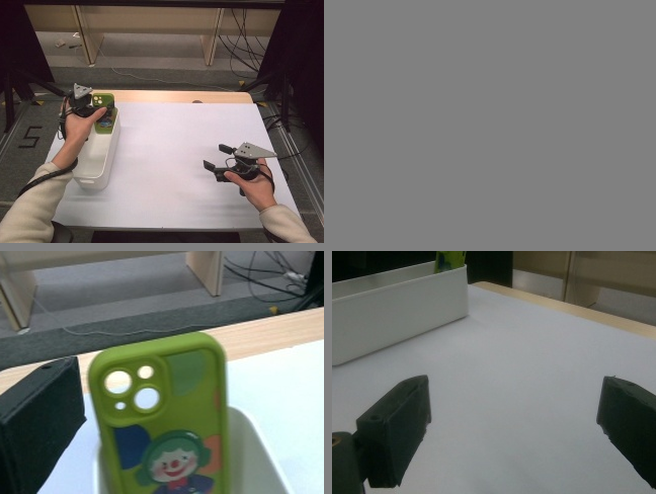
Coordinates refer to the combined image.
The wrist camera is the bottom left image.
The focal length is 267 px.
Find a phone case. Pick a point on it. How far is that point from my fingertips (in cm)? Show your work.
Where the fingertips would meet: at (208, 364), depth ≈ 11.4 cm
Phone case: at (163, 414), depth ≈ 15.1 cm
Ahead = object depth - fingertip depth = 15.1 - 11.4 = 3.7 cm
Right of the fingertips ≈ -2.2 cm
Down from the fingertips ≈ 3.1 cm
Total distance = sqrt(ahead^2 + right^2 + down^2) = sqrt(3.7^2 + (-2.2)^2 + 3.1^2) = 5.3 cm
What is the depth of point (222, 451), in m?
0.174
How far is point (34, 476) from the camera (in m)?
0.066
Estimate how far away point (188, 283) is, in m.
1.964
